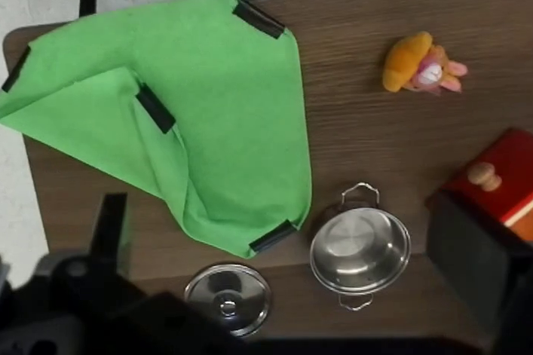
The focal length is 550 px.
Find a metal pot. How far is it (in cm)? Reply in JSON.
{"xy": [360, 252], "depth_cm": 57.4}
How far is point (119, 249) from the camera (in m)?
0.12
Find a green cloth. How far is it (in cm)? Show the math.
Location: (227, 97)
Edges: (62, 26), (311, 174)
Apparent size = √((311 − 62)² + (174 − 26)²) = 290 px
Actual size ≈ 27.0 cm
Depth = focal length × actual size ÷ apparent size = 550 × 27.0 ÷ 290 = 51.2 cm
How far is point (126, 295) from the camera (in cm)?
10.2
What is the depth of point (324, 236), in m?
0.56
